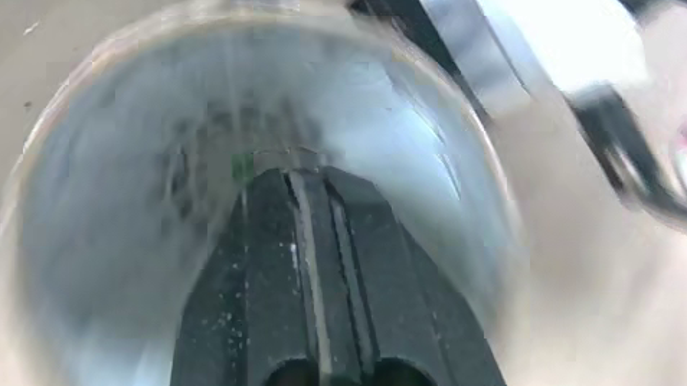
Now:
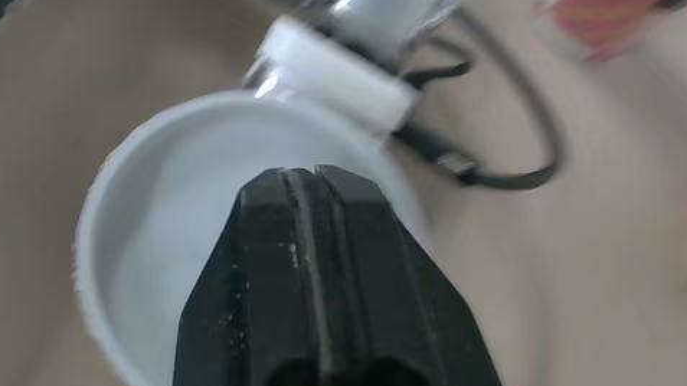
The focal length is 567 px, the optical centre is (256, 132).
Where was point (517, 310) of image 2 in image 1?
out of view
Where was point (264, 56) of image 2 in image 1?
moved
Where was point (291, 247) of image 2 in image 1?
on the gripper
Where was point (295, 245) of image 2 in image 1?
on the gripper
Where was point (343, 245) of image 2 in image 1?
on the gripper
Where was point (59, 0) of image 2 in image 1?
out of view
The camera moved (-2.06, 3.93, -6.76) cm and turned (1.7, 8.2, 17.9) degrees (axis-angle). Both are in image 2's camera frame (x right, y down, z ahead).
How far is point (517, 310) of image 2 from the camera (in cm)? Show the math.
Match in image 1: out of view, so can't triangulate
Depth ≈ 26.2 cm
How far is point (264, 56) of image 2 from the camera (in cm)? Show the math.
Match in image 1: it moved, so can't triangulate
Depth ≈ 15.1 cm
